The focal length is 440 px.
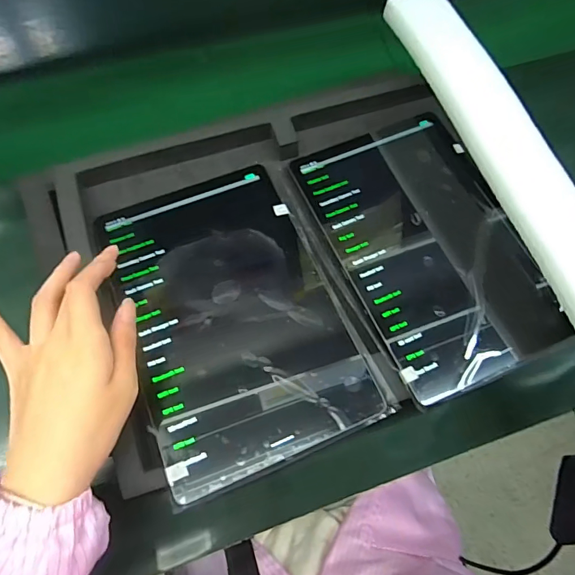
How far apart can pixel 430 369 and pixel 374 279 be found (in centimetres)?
8.8

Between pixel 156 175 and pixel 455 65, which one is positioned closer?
pixel 455 65

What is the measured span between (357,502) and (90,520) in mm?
324

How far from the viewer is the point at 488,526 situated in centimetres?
105.2

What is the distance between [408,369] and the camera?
347 millimetres

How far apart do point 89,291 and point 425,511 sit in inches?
18.44

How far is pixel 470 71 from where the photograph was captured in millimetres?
370

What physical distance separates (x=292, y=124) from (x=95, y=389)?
0.294m

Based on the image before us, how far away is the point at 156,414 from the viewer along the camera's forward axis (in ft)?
1.066

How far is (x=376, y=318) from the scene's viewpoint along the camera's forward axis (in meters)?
0.363

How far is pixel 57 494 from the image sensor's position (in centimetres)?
24.8

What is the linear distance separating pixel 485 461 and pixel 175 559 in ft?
3.197

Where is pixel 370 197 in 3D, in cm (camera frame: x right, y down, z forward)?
(13.3, -14.4, 69.7)

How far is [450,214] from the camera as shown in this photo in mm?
426

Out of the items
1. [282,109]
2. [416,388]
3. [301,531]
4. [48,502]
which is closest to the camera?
[48,502]

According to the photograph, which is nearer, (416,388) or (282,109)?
(416,388)

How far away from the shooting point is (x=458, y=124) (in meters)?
0.367

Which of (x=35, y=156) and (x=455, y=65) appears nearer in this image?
(x=455, y=65)

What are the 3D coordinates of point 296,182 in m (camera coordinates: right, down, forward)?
(0.009, -0.100, 0.417)

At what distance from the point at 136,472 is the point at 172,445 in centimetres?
3.3

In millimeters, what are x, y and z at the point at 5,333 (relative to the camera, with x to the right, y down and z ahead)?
(-190, 31, 294)

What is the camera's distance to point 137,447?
0.321 m

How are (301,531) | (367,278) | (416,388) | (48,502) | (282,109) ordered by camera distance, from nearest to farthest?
1. (48,502)
2. (416,388)
3. (367,278)
4. (282,109)
5. (301,531)
